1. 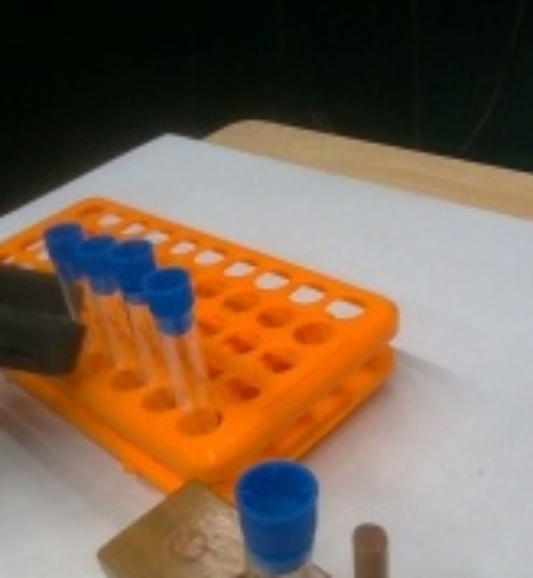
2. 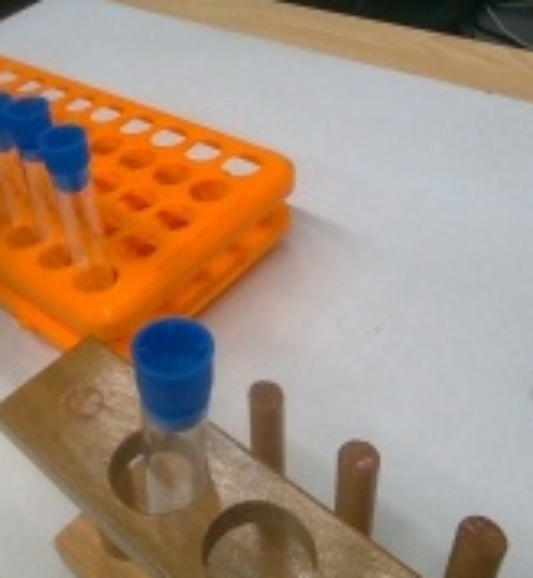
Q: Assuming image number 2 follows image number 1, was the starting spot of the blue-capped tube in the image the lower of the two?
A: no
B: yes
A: B: yes
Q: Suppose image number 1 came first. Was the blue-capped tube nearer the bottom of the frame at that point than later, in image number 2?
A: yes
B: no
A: A: yes
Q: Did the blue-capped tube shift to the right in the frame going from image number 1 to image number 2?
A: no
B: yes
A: A: no
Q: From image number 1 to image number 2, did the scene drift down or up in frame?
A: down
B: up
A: B: up
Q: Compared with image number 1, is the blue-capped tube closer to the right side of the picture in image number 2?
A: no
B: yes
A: A: no
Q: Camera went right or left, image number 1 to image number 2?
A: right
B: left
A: A: right
